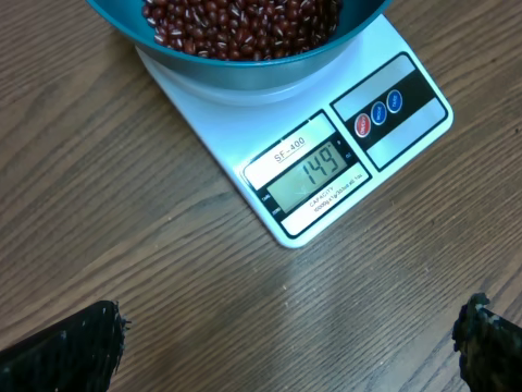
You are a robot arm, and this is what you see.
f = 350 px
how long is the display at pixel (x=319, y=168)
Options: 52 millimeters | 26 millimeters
52 millimeters
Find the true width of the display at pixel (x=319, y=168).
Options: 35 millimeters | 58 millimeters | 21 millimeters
21 millimeters
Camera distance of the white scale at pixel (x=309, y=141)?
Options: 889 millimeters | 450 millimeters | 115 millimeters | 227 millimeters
227 millimeters
